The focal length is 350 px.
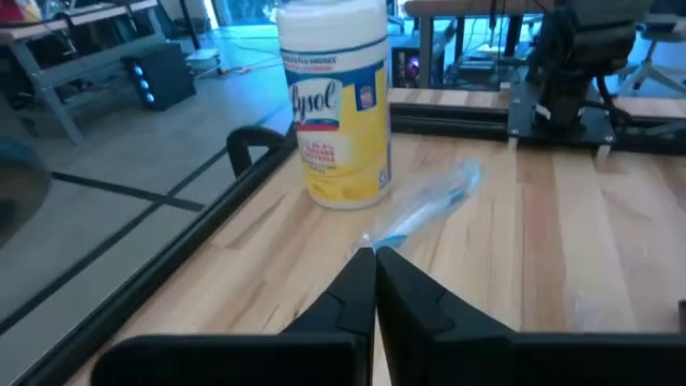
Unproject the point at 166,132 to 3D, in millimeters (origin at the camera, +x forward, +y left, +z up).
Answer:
(2702, 1398, 499)

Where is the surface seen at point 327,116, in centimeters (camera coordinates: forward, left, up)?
(33.7, 1.7, 7.8)

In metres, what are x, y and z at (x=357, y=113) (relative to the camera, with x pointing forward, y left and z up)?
(0.336, -0.012, 0.080)

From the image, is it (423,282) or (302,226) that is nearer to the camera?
(423,282)

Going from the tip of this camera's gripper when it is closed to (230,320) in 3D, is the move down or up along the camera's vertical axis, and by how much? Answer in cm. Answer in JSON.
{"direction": "down", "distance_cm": 8.9}

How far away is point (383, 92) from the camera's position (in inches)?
13.58

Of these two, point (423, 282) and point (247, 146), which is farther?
point (247, 146)

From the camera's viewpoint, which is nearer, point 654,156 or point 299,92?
point 299,92

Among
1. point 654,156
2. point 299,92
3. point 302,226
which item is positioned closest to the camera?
point 299,92

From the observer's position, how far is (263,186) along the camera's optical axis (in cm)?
47.2

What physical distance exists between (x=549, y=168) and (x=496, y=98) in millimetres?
227

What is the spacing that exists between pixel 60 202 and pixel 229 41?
3354 millimetres

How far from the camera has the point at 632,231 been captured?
1.096ft

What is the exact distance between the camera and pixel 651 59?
2350 millimetres

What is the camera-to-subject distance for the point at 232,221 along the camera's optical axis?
0.415 m

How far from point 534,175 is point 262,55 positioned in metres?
4.226

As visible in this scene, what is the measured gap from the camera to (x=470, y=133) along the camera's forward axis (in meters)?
0.511

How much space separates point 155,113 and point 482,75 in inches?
107.66

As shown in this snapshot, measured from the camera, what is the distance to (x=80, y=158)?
2.493 m

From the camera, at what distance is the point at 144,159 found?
2.364m

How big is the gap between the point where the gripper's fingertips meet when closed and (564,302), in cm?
25.0

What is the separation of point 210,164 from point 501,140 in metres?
2.012

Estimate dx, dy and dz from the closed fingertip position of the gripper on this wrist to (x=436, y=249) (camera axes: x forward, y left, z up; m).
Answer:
(0.235, -0.081, -0.034)

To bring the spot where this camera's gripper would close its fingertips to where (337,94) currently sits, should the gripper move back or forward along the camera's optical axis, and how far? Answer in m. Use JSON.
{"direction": "forward", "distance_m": 0.213}

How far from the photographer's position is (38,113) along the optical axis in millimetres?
2834

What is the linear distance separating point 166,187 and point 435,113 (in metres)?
1.914

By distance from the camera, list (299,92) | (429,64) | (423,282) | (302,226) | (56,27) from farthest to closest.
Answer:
(56,27)
(429,64)
(302,226)
(299,92)
(423,282)
